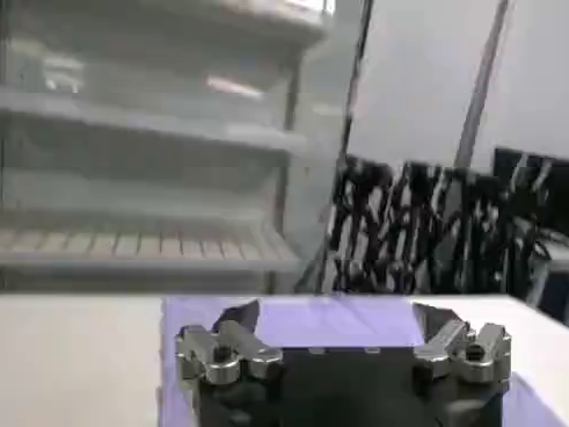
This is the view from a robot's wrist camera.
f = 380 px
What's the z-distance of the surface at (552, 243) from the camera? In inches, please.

74.2 in

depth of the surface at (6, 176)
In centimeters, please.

124.1 cm

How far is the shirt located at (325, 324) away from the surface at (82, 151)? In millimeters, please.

1014 mm

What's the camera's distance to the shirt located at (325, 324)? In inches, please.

27.7 in

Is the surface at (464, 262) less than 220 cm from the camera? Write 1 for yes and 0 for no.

1

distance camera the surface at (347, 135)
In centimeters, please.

103.0 cm

